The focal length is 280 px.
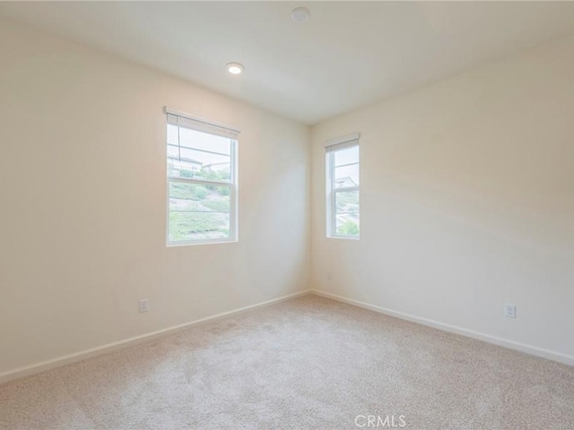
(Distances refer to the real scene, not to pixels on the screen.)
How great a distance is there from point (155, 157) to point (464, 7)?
269cm

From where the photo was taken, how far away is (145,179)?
2.58 meters

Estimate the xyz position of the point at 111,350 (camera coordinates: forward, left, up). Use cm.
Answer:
(236, 149, -115)

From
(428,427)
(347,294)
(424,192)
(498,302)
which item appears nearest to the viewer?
(428,427)

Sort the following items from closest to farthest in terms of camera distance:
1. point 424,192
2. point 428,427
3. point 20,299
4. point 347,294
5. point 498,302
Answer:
point 428,427, point 20,299, point 498,302, point 424,192, point 347,294

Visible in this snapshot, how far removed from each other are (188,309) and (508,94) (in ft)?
11.8

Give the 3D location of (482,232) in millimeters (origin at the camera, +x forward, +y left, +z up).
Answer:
(2663, -1802, -164)

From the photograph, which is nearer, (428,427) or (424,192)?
(428,427)

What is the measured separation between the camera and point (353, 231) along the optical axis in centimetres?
380

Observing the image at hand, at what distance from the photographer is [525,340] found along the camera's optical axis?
7.98 ft

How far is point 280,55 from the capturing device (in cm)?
244

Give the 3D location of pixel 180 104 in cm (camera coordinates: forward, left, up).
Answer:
(282, 108, 111)

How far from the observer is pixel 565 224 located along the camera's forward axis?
2.27 metres

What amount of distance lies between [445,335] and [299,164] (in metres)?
2.67

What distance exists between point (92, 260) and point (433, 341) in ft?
10.0

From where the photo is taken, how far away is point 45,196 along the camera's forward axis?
2.08 m

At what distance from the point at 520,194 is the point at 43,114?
3882mm

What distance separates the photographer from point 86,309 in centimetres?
226

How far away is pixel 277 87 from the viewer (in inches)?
119

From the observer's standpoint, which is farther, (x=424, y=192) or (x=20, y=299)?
(x=424, y=192)

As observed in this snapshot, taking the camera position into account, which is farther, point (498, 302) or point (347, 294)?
point (347, 294)

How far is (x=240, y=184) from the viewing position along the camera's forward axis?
3326 mm

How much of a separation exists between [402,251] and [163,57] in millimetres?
3092
